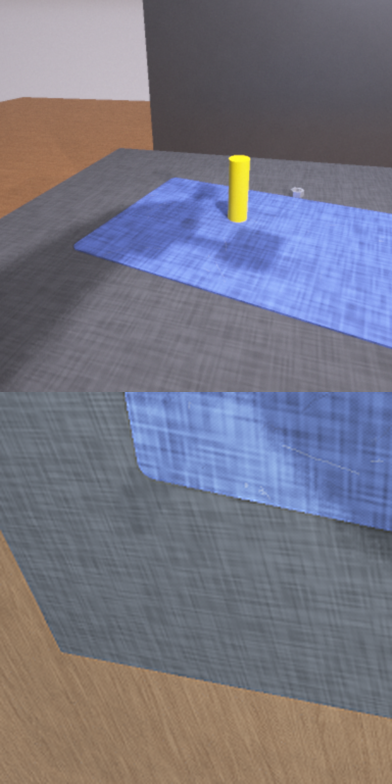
The actual distance between pixel (171, 504) and pixel (361, 428) is close to 15.1cm.
The distance from pixel (180, 615) to pixel (4, 423) is 18.6cm.
Between pixel (214, 646) and pixel (322, 529), the lens is nearest to pixel (322, 529).
The distance from the camera to pixel (264, 628) minus the distance to pixel (361, 428) comes out to 15.0cm.
Pixel (4, 423) has a depth from the camera of 55.6cm.
